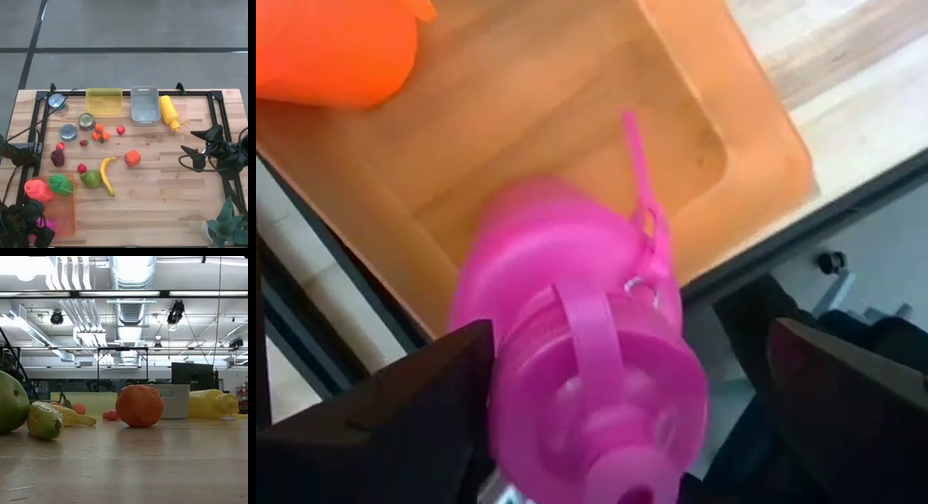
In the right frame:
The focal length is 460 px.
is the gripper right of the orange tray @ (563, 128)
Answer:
yes
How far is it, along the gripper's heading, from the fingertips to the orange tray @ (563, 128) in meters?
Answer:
0.163 m
